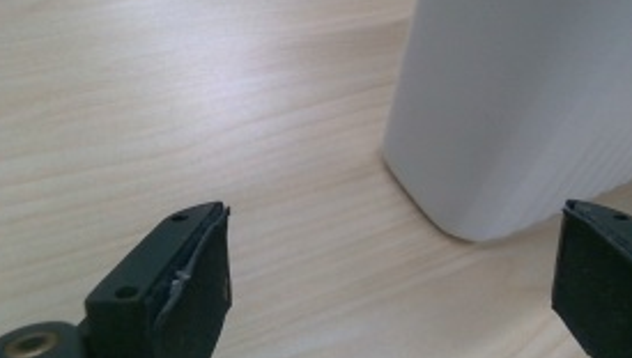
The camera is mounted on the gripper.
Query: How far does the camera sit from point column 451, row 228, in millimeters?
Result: 191mm
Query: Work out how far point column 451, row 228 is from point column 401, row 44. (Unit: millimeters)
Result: 146mm
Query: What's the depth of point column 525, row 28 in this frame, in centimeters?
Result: 13.1cm
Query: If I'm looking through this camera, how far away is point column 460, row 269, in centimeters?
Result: 19.0cm
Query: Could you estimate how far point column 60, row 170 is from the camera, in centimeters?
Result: 20.3cm
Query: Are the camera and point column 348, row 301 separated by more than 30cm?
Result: no
